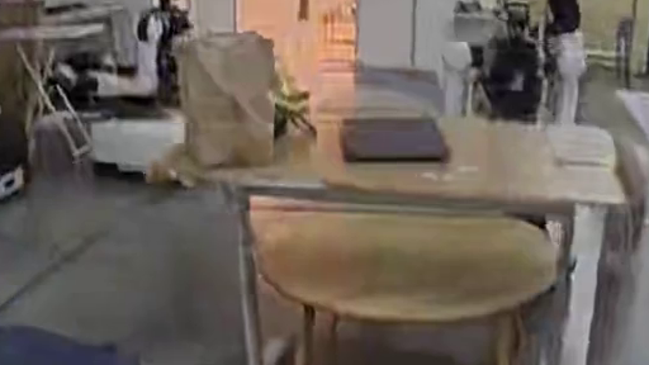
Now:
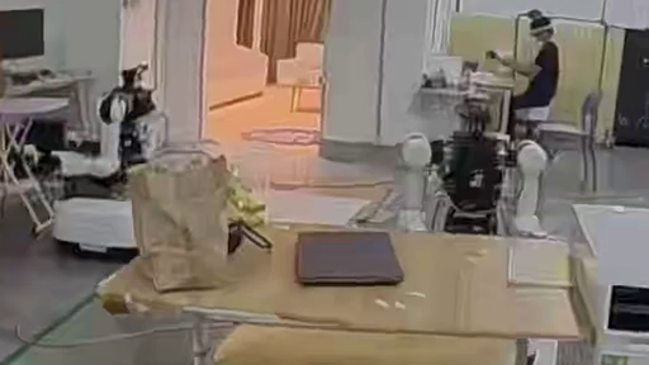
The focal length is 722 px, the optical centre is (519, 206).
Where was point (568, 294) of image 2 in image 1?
[614, 172]
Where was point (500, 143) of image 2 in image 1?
[539, 47]
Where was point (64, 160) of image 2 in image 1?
[100, 81]
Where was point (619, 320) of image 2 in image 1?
out of view
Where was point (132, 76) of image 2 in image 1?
out of view
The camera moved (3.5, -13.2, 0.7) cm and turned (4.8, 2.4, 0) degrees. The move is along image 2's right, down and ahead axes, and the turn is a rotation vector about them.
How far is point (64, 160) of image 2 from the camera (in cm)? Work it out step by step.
Same point in image 1: (100, 81)
Lens distortion: too large to triangulate
Depth ≈ 317.4 cm
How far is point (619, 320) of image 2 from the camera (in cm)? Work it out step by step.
Same point in image 1: out of view, so can't triangulate
Depth ≈ 128.6 cm
